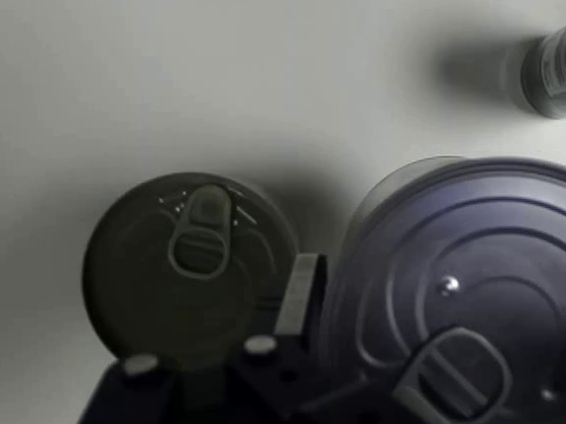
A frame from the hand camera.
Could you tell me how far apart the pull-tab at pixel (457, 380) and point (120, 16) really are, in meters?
0.265 meters

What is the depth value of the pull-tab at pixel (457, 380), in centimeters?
14.4 centimeters

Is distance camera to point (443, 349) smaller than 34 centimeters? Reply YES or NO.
YES

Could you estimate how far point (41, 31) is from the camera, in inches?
13.5 inches

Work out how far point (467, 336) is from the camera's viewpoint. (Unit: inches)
5.7 inches

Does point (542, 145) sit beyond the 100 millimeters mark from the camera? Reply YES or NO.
YES

